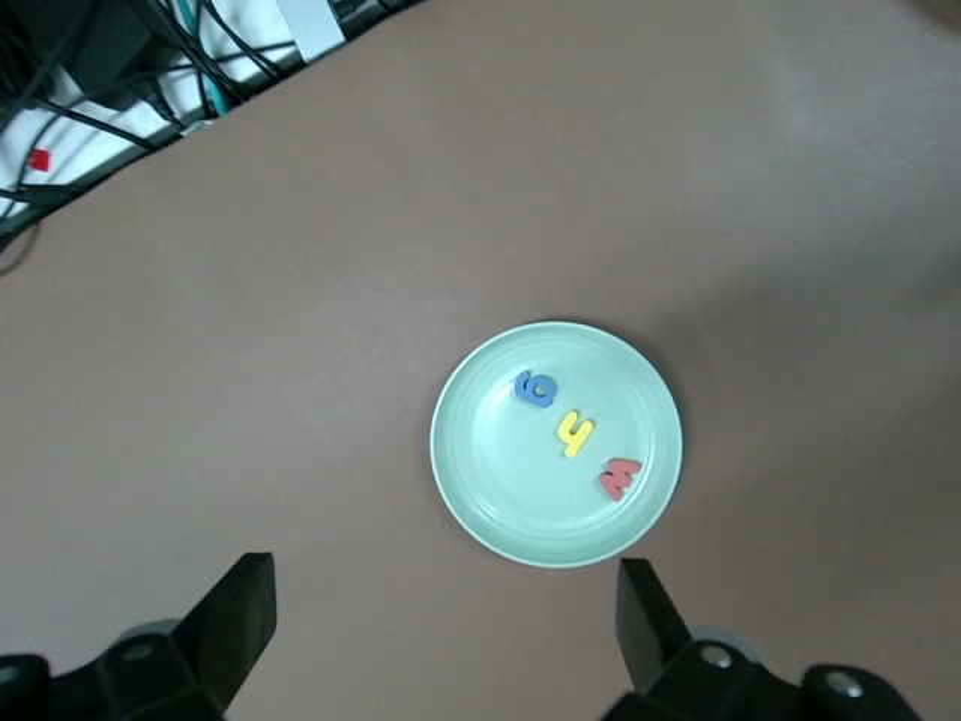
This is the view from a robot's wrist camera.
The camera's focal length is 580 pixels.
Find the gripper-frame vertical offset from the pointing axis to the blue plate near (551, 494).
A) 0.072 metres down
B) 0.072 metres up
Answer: A
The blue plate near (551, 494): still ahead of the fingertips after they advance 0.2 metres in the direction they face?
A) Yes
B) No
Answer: A
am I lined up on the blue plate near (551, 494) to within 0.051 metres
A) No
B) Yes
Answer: A
